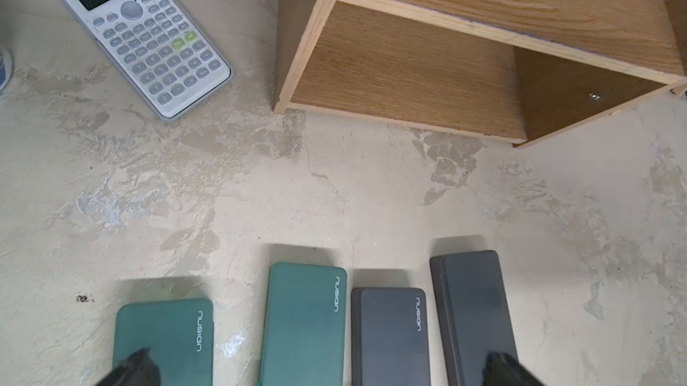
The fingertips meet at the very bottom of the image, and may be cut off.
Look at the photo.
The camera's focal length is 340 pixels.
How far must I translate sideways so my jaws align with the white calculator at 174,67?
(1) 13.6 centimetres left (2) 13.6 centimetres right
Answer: (1)
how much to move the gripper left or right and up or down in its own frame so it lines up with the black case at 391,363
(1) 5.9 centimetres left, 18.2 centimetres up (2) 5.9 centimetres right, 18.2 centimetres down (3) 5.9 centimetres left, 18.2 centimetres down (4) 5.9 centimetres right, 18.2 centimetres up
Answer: (2)
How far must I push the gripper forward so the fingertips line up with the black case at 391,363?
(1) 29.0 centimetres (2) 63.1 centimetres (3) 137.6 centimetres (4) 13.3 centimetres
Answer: (4)
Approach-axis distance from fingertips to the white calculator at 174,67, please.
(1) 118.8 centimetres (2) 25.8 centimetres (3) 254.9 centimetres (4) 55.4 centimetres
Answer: (2)
